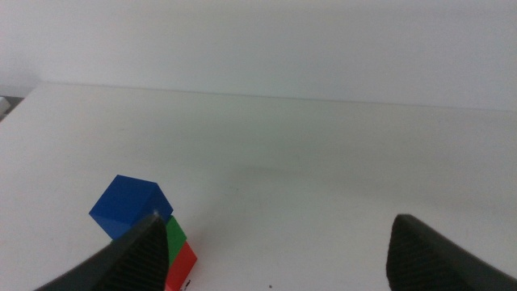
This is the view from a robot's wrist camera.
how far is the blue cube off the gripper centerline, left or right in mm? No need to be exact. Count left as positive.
128
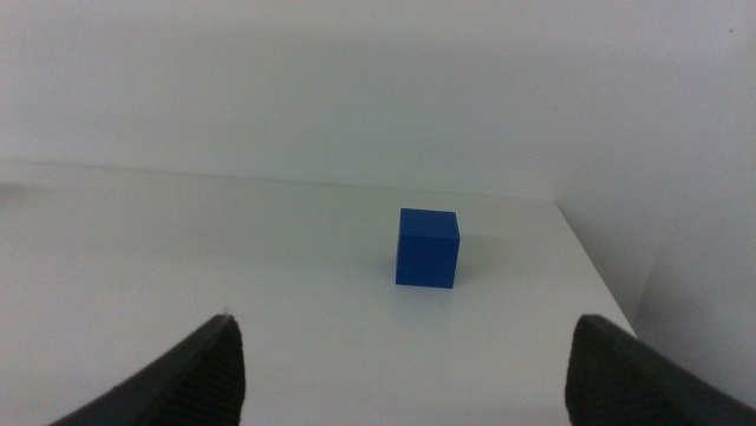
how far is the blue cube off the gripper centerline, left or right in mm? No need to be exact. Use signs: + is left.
-34
